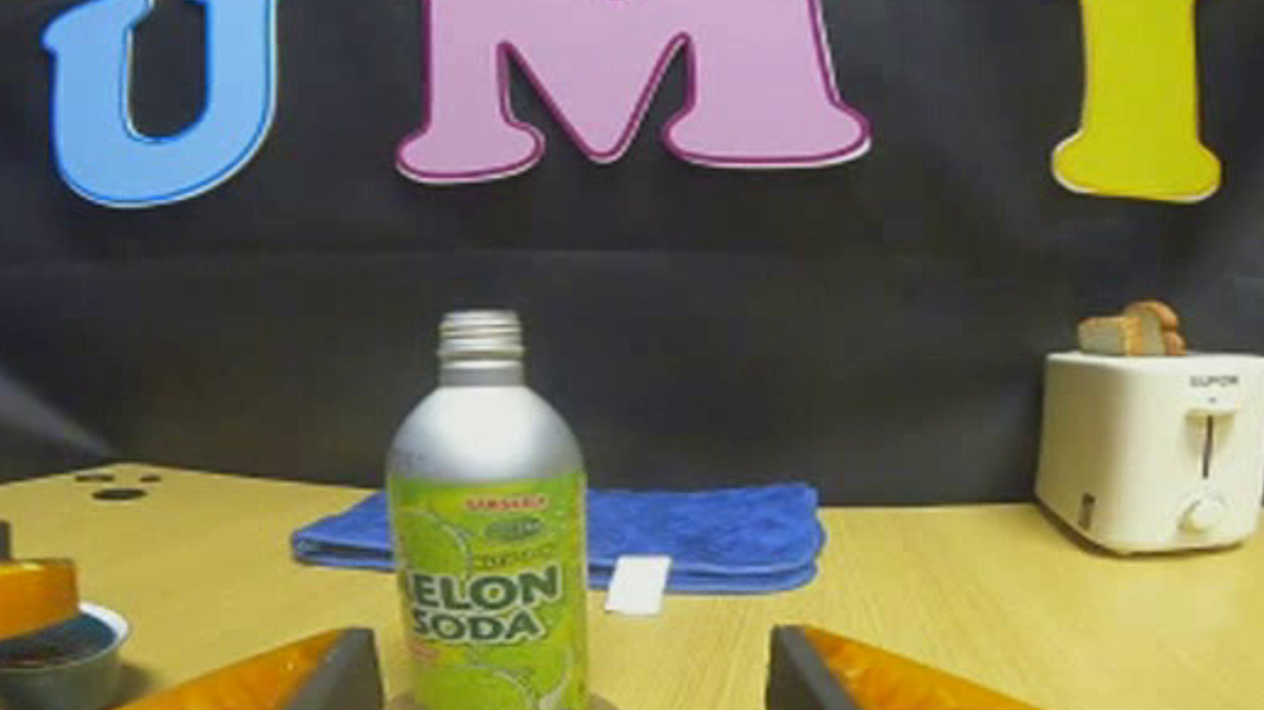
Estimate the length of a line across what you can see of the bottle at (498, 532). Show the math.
Physical span: about 6.5 cm
Endpoints: (390, 536), (587, 529)
Apparent span = sqrt((587 - 390)^2 + (536 - 529)^2) = 197 px
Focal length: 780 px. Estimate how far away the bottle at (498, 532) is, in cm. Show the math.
Depth = focal length * physical span / apparent span = 780 * 6.5 / 197 = 25.7 cm
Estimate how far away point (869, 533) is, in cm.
52.6
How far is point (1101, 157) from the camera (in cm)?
49.1
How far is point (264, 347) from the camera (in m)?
0.665
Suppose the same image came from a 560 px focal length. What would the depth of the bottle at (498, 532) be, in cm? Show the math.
Depth = focal length * physical span / apparent span = 560 * 6.5 / 197 = 18.5 cm
